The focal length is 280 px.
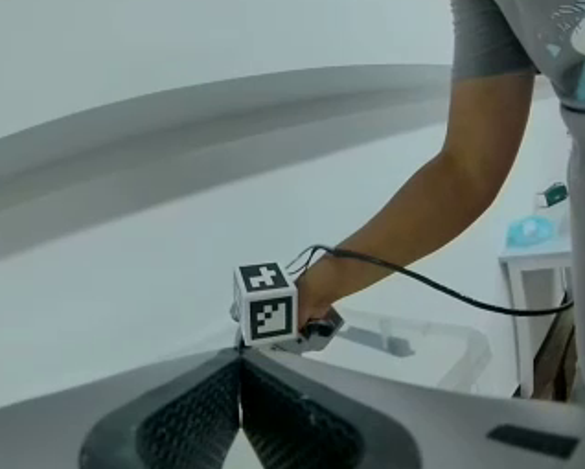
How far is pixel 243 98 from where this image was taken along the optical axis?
0.522 metres

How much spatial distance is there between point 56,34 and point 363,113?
0.759 m

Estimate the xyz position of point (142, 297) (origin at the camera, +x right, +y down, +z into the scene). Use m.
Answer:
(-0.293, 0.131, 0.497)

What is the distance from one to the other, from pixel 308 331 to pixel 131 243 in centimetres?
36.9

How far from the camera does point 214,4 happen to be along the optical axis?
0.392 m

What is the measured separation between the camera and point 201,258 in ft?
1.811

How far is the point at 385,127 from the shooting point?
805 mm

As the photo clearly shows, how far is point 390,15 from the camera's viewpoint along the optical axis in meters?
0.617

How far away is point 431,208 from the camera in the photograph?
1.096 ft

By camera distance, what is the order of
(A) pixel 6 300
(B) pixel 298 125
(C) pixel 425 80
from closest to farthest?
(A) pixel 6 300, (B) pixel 298 125, (C) pixel 425 80

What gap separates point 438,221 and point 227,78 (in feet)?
1.266

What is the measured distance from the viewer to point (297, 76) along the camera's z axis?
50.5cm

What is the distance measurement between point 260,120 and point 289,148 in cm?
9.7

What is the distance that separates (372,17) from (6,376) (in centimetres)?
117.4

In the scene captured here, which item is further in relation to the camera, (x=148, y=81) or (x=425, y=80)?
(x=425, y=80)

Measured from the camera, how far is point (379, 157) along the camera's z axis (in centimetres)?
78.9

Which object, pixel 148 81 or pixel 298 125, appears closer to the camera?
pixel 148 81

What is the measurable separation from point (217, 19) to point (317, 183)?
0.426 m

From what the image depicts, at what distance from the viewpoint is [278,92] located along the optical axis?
1.832 ft

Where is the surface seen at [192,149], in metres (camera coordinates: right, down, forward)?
(-0.208, -0.179, 0.539)

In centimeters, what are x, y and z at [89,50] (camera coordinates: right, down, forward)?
(-30.7, -28.7, 30.3)

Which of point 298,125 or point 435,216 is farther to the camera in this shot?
point 298,125

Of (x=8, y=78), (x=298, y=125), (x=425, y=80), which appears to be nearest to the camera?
(x=8, y=78)
